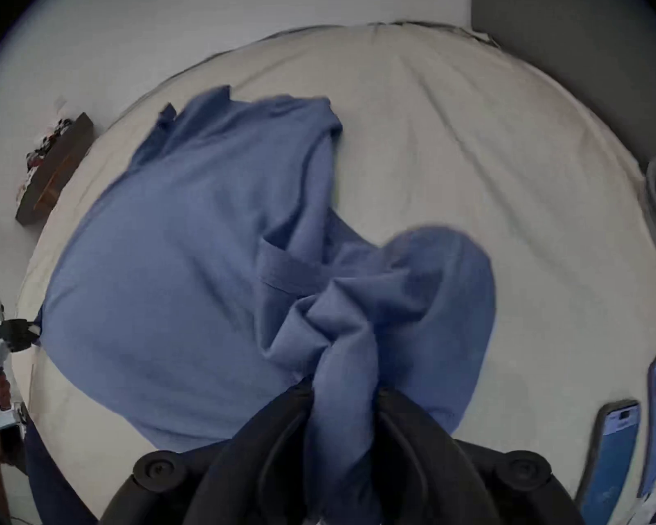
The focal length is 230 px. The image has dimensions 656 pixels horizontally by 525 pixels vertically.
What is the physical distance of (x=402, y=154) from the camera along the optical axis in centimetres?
16.3

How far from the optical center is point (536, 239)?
11.4cm

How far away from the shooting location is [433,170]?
150mm

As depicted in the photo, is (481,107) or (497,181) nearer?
(497,181)

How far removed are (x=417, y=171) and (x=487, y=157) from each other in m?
0.07

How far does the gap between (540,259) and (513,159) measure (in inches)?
3.71

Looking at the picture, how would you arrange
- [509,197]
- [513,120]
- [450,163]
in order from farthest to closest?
[513,120]
[450,163]
[509,197]

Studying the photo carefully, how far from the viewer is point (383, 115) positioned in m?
0.19

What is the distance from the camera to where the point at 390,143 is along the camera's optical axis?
17.1 cm

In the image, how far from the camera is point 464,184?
0.14 meters

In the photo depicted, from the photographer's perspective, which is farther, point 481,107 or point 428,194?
point 481,107

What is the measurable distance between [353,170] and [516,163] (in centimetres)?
14.1

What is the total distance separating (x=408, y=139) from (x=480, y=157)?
2.42 inches

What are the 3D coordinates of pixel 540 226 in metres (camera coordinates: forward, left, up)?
(0.116, -0.147, 0.029)

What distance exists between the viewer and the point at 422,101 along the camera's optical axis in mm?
199

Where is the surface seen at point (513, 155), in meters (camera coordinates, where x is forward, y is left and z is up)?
(0.148, -0.159, 0.099)

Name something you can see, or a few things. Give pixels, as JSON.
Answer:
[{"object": "shirt", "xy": [185, 265]}]

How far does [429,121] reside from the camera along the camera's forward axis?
18.0 centimetres
